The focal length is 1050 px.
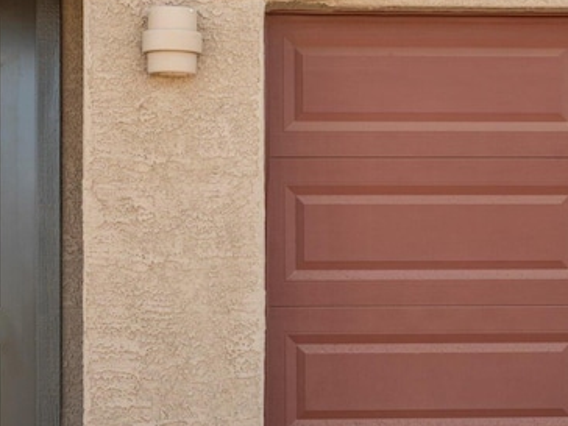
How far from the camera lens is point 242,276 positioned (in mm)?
3970

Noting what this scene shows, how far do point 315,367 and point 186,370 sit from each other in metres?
0.56

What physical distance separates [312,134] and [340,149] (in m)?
0.13

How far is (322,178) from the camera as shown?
421 centimetres

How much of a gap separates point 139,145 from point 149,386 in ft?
2.97

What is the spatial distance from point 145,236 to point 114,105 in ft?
1.67

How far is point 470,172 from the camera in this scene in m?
4.25

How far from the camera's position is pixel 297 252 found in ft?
13.8

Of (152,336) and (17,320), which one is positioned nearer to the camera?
(152,336)

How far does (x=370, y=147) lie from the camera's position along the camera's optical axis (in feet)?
13.9

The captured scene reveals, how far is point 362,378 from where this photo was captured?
4.23 metres

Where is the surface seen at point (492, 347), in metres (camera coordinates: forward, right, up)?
(4.27, 0.84, -0.54)

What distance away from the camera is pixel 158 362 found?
3.95 metres

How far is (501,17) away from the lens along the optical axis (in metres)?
4.23

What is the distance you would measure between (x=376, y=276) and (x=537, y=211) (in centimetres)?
70

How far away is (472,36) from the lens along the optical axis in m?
4.24

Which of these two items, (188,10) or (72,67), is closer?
(188,10)

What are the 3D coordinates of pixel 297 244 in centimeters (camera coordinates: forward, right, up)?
(420, 5, -12)

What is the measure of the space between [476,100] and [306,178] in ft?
2.49

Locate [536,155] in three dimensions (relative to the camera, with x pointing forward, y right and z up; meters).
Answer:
(4.26, 1.02, 0.23)
